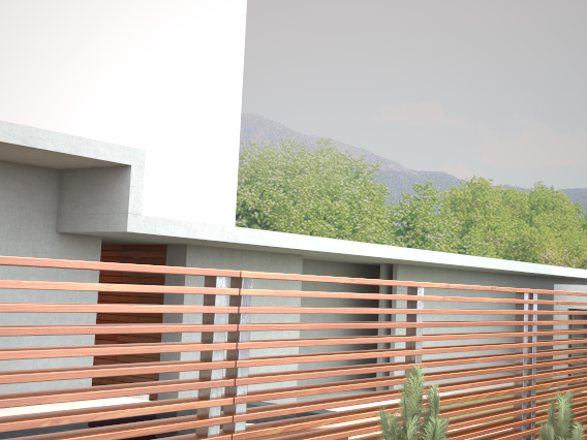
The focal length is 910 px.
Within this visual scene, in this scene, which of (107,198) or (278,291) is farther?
(107,198)

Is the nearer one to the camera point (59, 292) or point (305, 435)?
point (305, 435)

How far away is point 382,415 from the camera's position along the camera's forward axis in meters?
4.26

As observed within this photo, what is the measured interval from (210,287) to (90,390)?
2.62 ft

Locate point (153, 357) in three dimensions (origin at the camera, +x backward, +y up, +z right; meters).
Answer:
(-17.12, -2.54, -2.57)

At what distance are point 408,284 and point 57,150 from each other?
718 centimetres

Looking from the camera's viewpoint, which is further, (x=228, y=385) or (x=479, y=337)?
(x=479, y=337)

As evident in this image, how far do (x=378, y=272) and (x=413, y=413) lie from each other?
19243 mm

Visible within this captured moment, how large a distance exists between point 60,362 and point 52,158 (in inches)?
124

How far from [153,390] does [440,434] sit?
1.29 meters

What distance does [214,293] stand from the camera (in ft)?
14.0

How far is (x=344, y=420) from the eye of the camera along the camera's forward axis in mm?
5117

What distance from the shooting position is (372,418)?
10.4 meters

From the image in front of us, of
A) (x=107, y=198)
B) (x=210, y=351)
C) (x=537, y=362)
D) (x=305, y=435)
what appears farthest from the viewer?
(x=107, y=198)

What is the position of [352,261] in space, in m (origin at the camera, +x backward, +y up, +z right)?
(-21.28, -0.98, 1.39)

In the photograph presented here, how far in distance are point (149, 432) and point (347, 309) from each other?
1568mm

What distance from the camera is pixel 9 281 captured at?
134 inches

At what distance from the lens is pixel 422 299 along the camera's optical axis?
5.83 m

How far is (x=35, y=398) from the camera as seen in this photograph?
3489mm

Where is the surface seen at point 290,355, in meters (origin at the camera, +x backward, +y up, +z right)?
(-4.87, -0.72, -0.01)

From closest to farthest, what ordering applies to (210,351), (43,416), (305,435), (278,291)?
(43,416) < (210,351) < (278,291) < (305,435)

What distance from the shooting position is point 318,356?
4.93m

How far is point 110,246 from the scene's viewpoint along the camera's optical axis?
17362 millimetres
